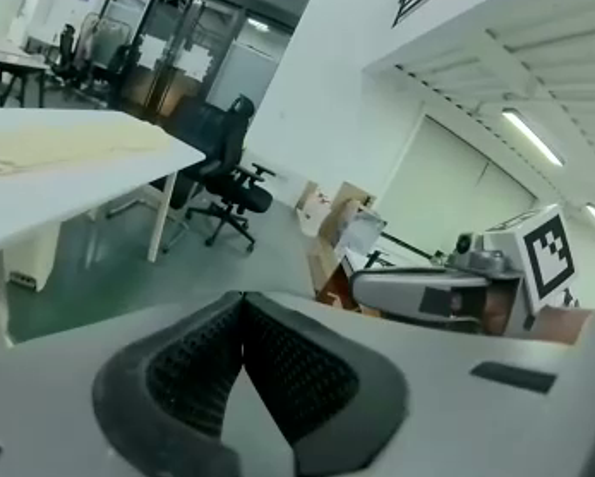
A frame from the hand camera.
### depth of the spot at pixel x=252, y=30
3.2 meters

### depth of the spot at pixel x=240, y=270
2.0 meters

### depth of the spot at pixel x=153, y=254
1.5 meters

### depth of the spot at pixel x=215, y=52
3.3 meters

### depth of the spot at pixel x=71, y=98
2.8 meters

### depth of the spot at pixel x=367, y=60
3.3 meters

